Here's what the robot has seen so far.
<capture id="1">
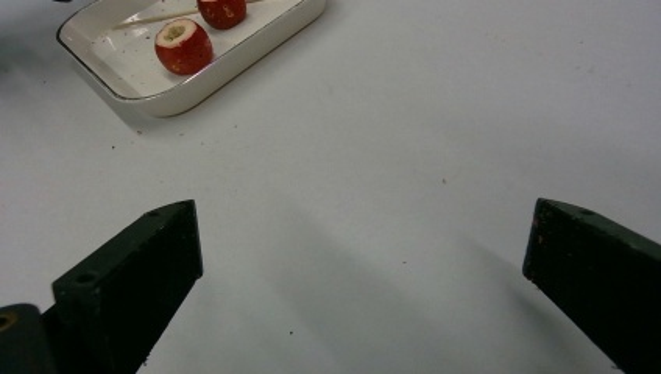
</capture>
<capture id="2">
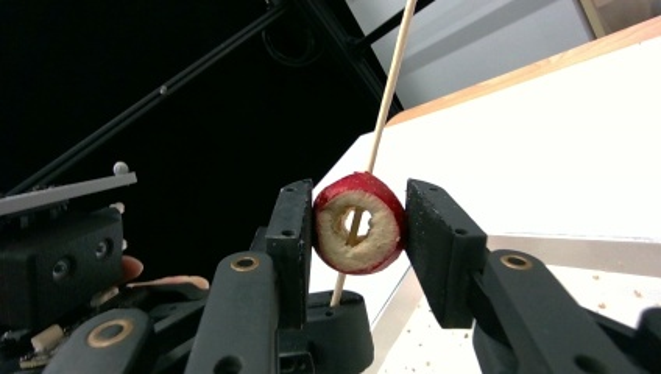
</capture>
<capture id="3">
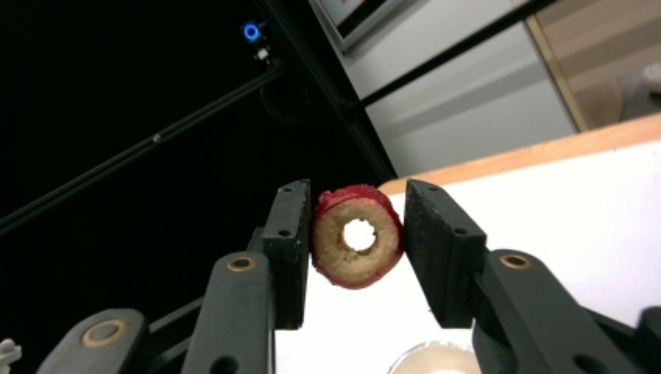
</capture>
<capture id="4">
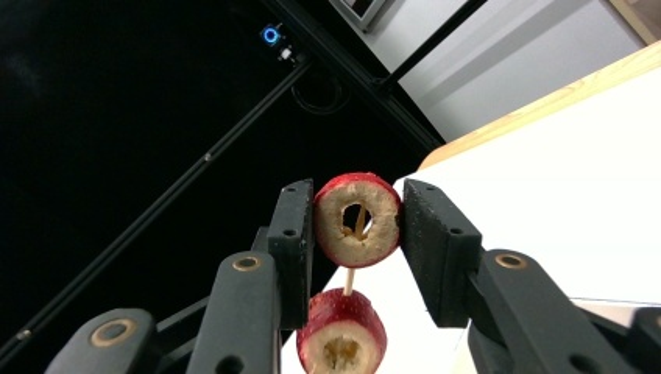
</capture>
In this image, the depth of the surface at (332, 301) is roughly 0.113 m.
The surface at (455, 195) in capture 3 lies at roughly 0.417 m from the camera.
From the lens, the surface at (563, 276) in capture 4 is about 0.215 m away.
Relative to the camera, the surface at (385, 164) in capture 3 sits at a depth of 1.634 m.
